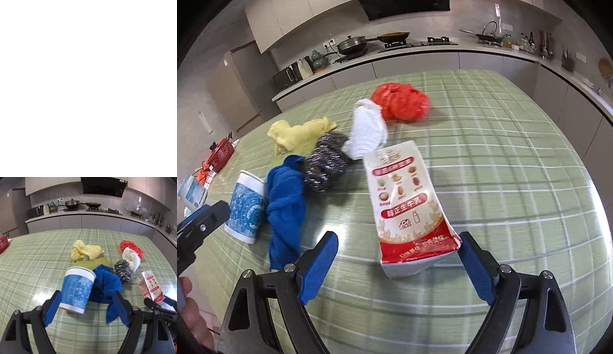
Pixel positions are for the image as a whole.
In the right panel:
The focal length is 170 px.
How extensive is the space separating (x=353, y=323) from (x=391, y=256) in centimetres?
6.9

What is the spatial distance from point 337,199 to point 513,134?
9.04 inches

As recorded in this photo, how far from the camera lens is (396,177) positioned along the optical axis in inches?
4.87

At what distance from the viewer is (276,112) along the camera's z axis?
157.4 centimetres

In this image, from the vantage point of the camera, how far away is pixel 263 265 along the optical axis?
0.135 metres

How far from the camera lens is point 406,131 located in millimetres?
212

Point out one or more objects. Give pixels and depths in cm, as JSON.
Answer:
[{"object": "red-and-white milk carton", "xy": [409, 203], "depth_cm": 11.1}, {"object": "red plastic bag", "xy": [400, 101], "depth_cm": 20.2}]

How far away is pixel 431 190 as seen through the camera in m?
0.113

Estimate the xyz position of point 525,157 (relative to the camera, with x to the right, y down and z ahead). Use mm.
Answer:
(148, -34, 147)

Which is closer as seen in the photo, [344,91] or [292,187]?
[292,187]

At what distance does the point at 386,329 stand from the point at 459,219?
4.10 inches

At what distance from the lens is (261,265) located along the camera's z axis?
135mm

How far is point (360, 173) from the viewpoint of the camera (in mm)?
184

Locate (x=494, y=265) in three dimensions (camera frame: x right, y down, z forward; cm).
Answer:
(5.0, 4.0, 6.9)

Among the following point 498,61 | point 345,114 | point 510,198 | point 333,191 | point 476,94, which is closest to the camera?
point 510,198

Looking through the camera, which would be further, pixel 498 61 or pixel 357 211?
pixel 498 61

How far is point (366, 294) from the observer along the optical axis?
107 millimetres

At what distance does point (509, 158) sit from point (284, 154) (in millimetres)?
302
